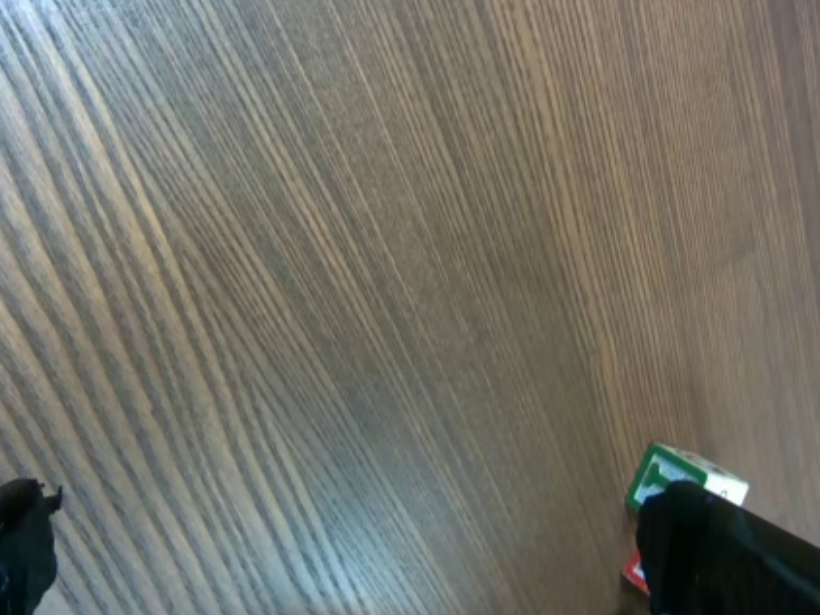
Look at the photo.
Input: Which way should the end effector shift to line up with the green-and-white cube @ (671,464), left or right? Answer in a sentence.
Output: Horizontally, the green-and-white cube @ (671,464) is offset from the gripper to the right.
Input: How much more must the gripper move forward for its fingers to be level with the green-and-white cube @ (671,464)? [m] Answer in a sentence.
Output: The forward offset of the green-and-white cube @ (671,464) from the gripper's fingertips along the tool axis is 0.136 m.
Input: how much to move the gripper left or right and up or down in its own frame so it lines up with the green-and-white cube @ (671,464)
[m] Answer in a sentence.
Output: In the tool frame, pointing the fingers straight at the green-and-white cube @ (671,464) calls for a shift of 0.133 m to the right and 0.112 m down.
